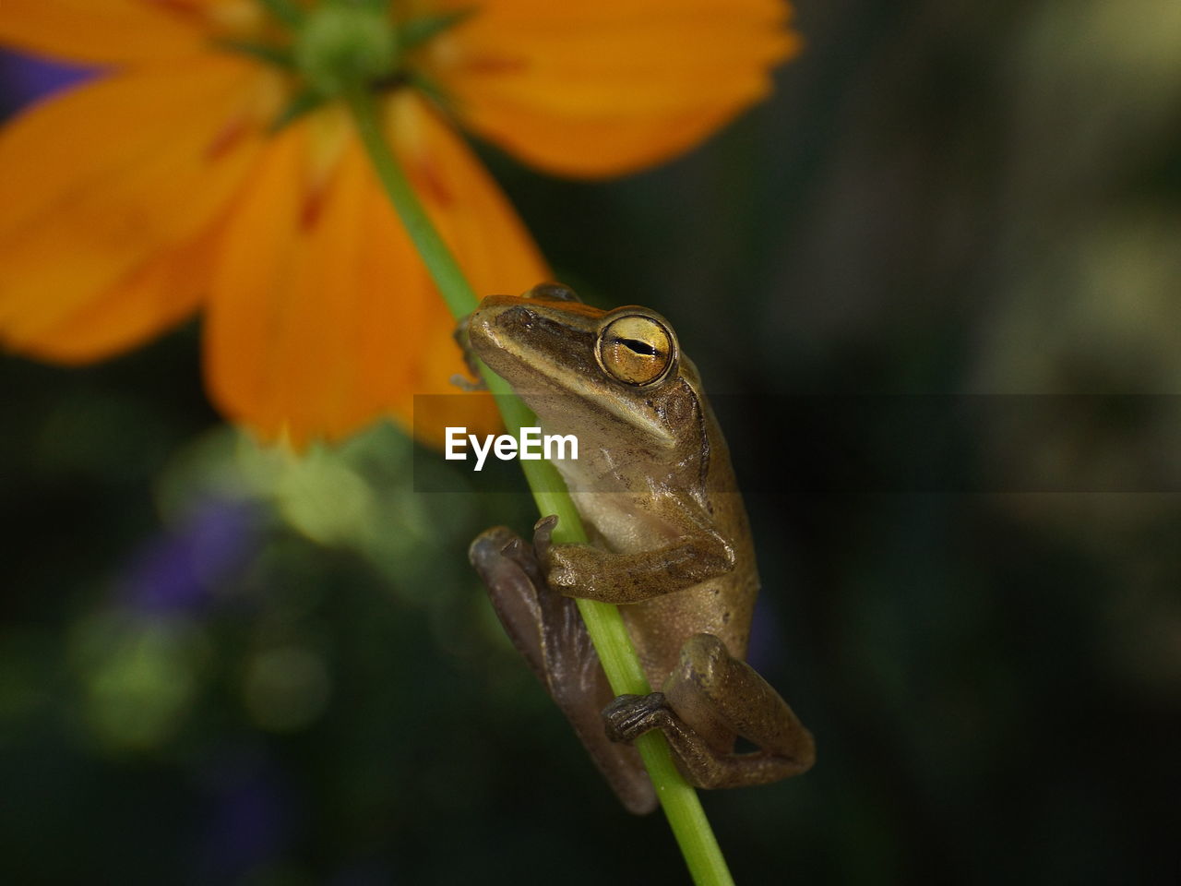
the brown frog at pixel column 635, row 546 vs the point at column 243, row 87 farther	point at column 243, row 87
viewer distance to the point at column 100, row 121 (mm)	134
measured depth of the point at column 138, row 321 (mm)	135
